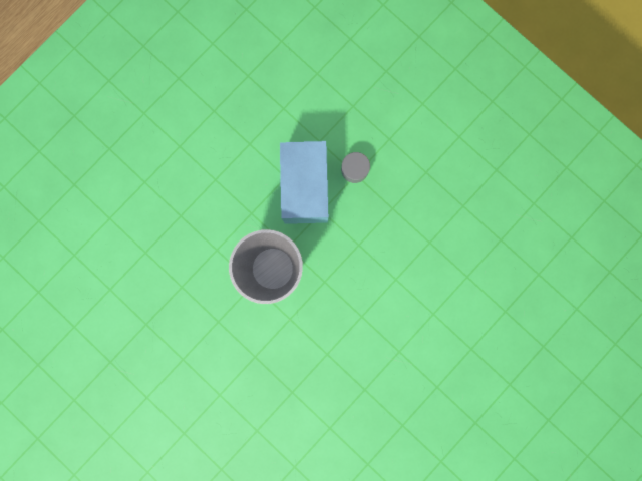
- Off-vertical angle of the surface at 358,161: 90°
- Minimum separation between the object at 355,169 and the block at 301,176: 2 cm
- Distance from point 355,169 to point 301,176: 7 cm
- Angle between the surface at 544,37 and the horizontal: 90°
